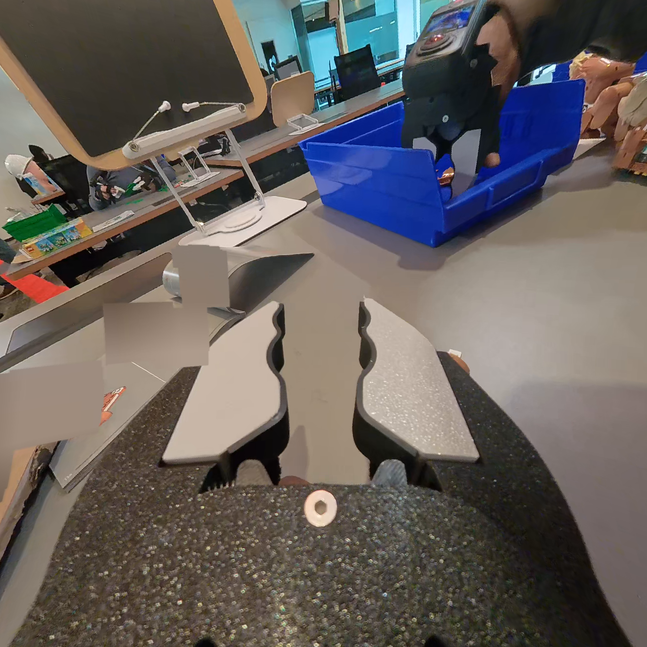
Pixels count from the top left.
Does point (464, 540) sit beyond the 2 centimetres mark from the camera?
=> yes
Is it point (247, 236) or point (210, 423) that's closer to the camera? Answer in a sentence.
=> Between point (247, 236) and point (210, 423), the one more in the foreground is point (210, 423).
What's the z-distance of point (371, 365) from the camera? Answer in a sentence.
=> The distance between the camera and point (371, 365) comes out to 8.8 centimetres.
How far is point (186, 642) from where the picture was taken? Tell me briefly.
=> The camera sees point (186, 642) at a depth of 3.6 centimetres.
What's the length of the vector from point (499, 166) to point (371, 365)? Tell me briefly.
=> The distance separating point (499, 166) and point (371, 365) is roughly 43.8 centimetres.
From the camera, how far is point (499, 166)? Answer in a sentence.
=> Relative to the camera, point (499, 166) sits at a depth of 37.9 centimetres.
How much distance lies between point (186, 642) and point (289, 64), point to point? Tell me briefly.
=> The estimated distance from point (289, 64) to point (186, 642) is 303.3 centimetres.
